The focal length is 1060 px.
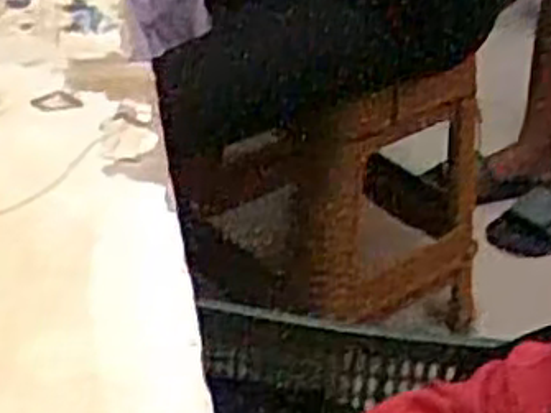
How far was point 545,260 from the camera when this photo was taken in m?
1.736

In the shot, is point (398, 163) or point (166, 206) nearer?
point (166, 206)

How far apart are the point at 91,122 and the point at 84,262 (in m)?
0.130

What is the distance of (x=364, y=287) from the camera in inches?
61.76

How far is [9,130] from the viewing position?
637 mm

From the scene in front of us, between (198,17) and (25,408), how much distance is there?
3.255ft

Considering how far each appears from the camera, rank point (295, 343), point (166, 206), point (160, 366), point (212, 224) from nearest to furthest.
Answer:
point (160, 366) → point (166, 206) → point (295, 343) → point (212, 224)

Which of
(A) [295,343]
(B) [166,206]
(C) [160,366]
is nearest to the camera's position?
(C) [160,366]

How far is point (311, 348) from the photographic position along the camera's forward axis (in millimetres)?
1210

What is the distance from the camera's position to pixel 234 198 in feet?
4.905

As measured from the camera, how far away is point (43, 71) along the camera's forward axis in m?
0.694

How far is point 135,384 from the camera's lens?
0.477m

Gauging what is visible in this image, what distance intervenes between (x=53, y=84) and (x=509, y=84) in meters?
1.272

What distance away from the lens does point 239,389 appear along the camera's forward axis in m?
1.211

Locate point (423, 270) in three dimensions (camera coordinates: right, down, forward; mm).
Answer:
(214, 92, 1546)

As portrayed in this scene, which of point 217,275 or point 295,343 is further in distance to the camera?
point 217,275

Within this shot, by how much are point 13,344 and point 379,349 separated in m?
0.758

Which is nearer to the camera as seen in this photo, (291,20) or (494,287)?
(291,20)

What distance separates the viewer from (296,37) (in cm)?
131.5

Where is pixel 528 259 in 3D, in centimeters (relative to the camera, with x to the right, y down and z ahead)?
(40.5, 8.4, 170.4)

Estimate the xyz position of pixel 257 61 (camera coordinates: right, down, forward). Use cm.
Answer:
(-2.3, -18.0, 131.7)

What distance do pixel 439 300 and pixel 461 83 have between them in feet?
1.064

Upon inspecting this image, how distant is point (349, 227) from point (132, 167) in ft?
3.246
